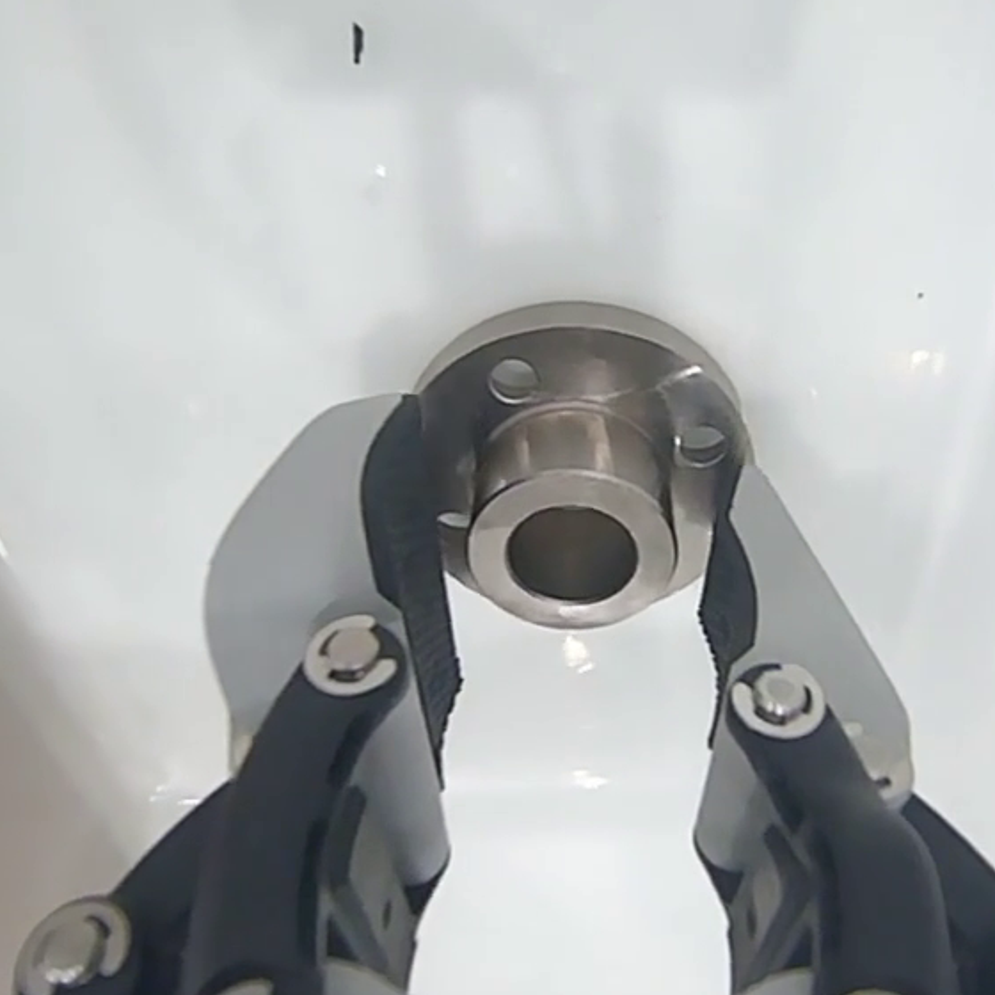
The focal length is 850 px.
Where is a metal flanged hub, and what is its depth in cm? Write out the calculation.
Position in the image: (581, 430)
Endpoints: (565, 304), (614, 620)
Span in pixels = sqrt((614 - 565)^2 + (620 - 304)^2) = 320 px
Real span ≈ 4.9 cm
Depth = focal length * real span / span in pixels = 850 * 4.9 / 320 = 13.0 cm
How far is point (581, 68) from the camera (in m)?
0.104
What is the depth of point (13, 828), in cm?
16.8
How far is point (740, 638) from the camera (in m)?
0.101
